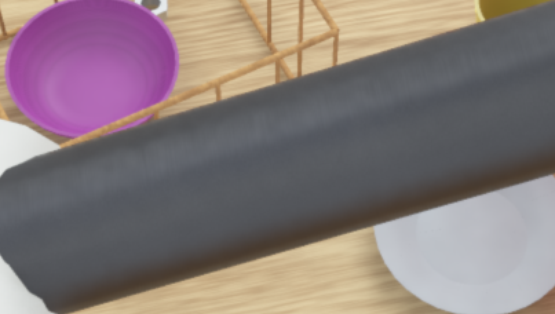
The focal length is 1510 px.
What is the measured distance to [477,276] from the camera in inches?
44.38

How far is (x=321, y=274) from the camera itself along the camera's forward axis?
113.2 centimetres

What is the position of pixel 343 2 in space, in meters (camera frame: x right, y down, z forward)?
(0.055, -0.129, 1.261)

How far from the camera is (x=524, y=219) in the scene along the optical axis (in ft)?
3.78

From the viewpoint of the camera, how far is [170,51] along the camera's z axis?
119.9cm

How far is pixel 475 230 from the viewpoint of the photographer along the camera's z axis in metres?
1.15

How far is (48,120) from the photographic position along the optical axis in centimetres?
118.4

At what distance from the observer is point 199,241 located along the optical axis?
2.001 feet

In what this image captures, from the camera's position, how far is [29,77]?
1203 mm

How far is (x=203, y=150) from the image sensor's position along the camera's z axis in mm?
606
